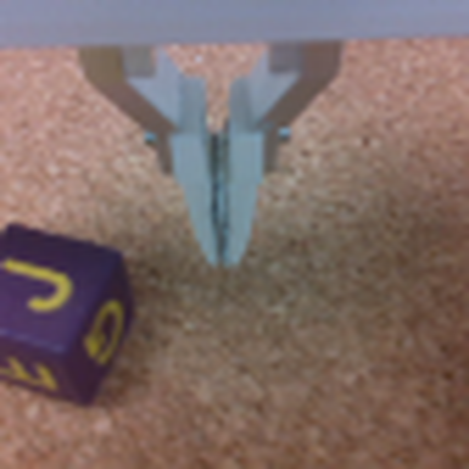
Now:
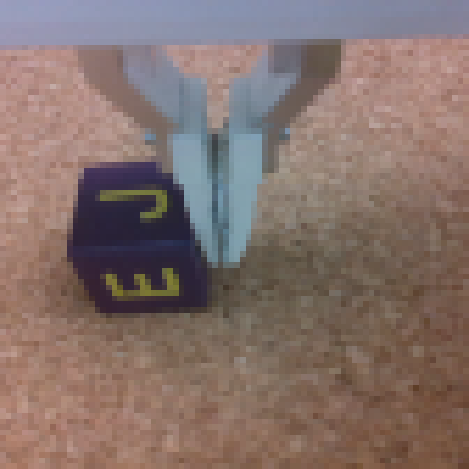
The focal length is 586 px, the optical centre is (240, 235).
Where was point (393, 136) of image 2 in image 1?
[67, 179]
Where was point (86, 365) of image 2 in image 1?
out of view
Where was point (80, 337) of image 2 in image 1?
out of view
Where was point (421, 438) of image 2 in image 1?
out of view
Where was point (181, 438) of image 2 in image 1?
out of view
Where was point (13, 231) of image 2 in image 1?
out of view
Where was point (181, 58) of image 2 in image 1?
out of view
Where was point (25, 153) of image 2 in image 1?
out of view
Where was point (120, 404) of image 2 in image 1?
out of view
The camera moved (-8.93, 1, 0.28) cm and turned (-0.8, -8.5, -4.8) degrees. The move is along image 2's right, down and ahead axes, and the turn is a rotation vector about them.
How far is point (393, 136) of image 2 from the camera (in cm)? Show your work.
In image 1: (67, 179)
Lens distortion: small
Without the rotation = (67, 179) rotated by (0.8, 8.5, 4.8) degrees = (163, 162)
Shift in x = 163 − 393 = -230 px
Pixels from centre = 163 − 240 = -77 px
Depth = (focal length × move right − pixels from centre × move ahead) / shift = (586 × (-8.93) − (-77) × 0.28) / (-230) = (-5232.98 − (-21.56)) / (-230) = -5211.42 / (-230) = 22.7 cm
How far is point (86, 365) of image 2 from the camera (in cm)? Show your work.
In image 1: out of view, so can't triangulate
Depth by eye ≈ 18.1 cm
